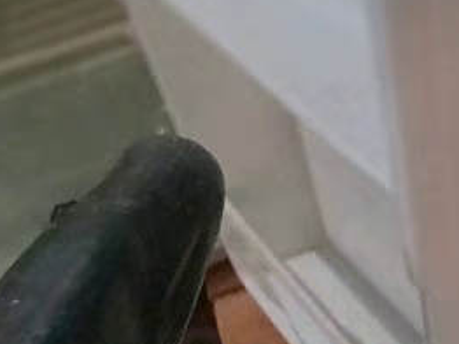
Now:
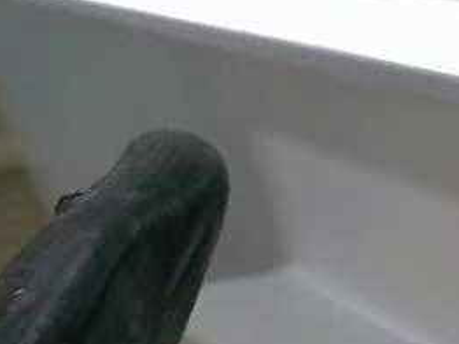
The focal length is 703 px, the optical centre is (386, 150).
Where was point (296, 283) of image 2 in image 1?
out of view
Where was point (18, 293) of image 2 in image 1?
on the gripper
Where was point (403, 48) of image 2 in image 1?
out of view
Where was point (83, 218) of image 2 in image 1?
on the gripper
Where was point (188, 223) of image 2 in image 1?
on the gripper
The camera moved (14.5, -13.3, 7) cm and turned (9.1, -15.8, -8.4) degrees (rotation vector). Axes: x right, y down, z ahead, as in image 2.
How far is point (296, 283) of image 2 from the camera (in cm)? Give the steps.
In image 1: out of view, so can't triangulate
Depth: about 36.5 cm
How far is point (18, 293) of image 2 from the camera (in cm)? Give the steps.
In image 1: it moves with the camera, so can't triangulate
Depth: about 6.0 cm
